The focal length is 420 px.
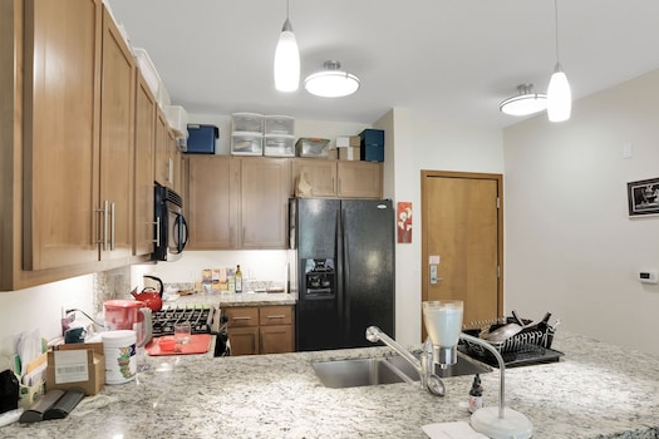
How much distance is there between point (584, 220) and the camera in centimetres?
339

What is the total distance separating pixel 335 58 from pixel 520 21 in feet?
3.81

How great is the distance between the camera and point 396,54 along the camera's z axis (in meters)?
2.76

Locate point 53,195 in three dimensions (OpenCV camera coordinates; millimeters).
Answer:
(-635, -56, 1012)

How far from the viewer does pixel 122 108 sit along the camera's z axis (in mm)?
1670

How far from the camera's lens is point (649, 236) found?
2.85 meters

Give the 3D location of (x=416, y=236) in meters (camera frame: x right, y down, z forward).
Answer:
(0.85, 0.17, 4.01)

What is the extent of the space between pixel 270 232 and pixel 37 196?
122 inches

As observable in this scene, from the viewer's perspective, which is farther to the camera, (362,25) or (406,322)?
(406,322)

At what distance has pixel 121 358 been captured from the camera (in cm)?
153

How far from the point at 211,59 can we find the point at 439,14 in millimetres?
1546

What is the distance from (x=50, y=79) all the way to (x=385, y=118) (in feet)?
11.0

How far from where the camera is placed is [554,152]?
3728mm

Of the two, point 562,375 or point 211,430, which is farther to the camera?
point 562,375

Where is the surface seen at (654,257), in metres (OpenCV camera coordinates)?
(2.30, 0.27, 2.81)

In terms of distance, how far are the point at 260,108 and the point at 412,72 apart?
153 centimetres

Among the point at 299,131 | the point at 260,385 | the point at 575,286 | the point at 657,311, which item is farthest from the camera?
the point at 299,131

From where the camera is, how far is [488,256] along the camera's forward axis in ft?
14.4

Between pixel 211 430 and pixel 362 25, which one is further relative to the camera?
pixel 362 25

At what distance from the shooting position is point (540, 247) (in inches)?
153

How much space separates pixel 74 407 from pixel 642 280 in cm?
342

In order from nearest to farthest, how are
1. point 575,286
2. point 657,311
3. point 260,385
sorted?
point 260,385
point 657,311
point 575,286

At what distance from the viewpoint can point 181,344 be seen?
6.57 feet
